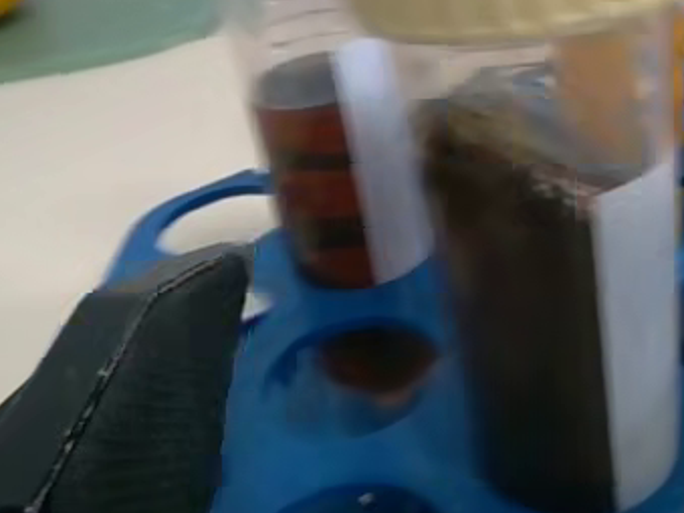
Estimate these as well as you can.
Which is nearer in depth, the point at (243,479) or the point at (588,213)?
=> the point at (588,213)
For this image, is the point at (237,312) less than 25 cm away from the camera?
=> yes
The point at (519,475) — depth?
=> around 9.7 cm
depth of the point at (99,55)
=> around 47.0 cm
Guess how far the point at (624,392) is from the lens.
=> around 8.7 cm
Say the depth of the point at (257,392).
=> around 13.0 cm
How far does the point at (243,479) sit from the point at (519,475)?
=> around 3.8 cm
